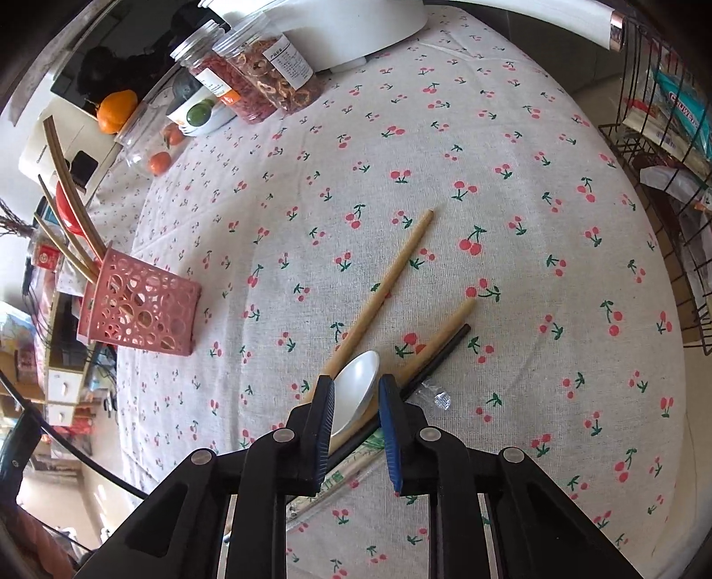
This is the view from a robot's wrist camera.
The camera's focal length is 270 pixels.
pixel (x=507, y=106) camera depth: 138 millimetres
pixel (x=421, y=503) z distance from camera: 114 millimetres
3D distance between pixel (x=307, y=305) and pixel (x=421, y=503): 132 millimetres
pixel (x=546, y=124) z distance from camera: 123 millimetres
